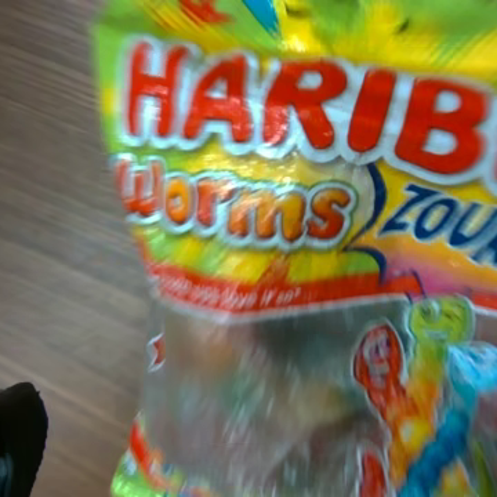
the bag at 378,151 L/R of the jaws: Right.
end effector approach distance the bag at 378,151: 0.03 meters.
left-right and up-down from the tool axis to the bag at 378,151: 0.02 meters to the right, then 0.05 meters up.
